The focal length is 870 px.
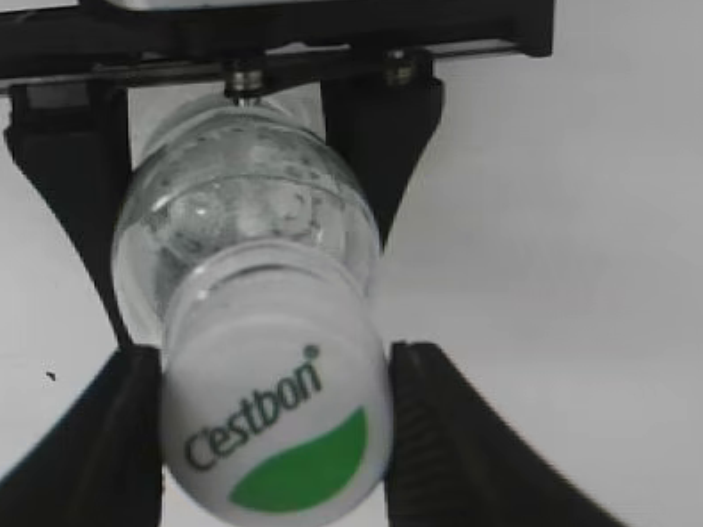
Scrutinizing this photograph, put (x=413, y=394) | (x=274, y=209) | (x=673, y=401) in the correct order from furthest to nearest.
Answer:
(x=673, y=401)
(x=274, y=209)
(x=413, y=394)

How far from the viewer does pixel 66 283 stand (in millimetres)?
284

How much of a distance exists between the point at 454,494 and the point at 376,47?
0.14 meters

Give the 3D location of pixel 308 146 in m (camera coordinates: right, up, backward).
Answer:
(-0.009, 0.024, -0.175)

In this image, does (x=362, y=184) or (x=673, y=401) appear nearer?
(x=362, y=184)

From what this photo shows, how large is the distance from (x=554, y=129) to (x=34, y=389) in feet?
0.65

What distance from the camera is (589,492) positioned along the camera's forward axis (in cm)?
33.4

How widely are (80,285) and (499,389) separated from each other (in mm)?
151

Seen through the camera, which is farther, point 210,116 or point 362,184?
point 362,184

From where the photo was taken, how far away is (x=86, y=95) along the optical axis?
0.652 ft

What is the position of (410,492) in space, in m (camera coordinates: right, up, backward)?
(0.007, -0.028, -0.108)

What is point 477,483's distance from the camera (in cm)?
8.5

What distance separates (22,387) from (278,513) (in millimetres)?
204

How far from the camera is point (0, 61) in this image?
190mm

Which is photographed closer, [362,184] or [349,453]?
[349,453]

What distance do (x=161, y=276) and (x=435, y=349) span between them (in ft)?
0.22

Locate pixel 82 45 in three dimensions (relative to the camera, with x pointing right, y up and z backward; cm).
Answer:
(-5.8, 4.7, -18.3)

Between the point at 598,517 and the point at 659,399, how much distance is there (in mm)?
268

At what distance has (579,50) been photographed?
0.987 ft

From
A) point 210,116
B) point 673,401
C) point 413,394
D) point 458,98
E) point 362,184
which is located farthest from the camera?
point 673,401

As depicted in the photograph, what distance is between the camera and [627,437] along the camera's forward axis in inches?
13.09

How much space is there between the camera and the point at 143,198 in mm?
172

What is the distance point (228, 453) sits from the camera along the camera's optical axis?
0.11m
